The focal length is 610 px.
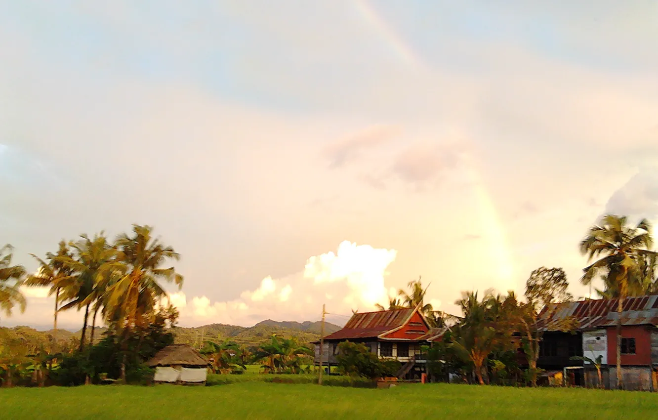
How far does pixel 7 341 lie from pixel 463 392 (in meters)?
25.2

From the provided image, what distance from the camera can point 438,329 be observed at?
47562 millimetres

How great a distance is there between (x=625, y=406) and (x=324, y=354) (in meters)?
32.8

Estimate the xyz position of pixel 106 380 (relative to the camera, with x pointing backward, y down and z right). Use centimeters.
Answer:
(-3866, 1075, -1403)

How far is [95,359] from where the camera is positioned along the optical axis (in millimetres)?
38281

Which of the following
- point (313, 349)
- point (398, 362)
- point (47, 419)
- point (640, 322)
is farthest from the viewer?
point (313, 349)

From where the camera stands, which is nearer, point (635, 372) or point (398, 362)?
point (635, 372)

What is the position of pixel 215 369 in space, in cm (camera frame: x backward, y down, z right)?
(-4816, 1254, -896)

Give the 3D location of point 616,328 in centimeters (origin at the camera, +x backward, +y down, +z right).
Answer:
(-3688, 716, 1732)

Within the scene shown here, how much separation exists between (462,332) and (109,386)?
21.5m

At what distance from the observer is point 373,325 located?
161 feet

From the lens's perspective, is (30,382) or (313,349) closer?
(30,382)

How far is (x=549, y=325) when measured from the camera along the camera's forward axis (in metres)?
39.2

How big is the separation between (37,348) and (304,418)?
105 feet

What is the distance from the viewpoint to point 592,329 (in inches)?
1497

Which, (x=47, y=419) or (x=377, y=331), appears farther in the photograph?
(x=377, y=331)

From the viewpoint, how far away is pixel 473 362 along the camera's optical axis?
38.3 meters

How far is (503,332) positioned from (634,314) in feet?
25.1

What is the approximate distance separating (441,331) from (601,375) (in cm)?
1244

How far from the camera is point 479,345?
37.7 meters

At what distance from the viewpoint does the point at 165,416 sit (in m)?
18.2

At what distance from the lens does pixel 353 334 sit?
4903cm

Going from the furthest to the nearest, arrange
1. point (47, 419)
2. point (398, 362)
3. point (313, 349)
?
point (313, 349) → point (398, 362) → point (47, 419)
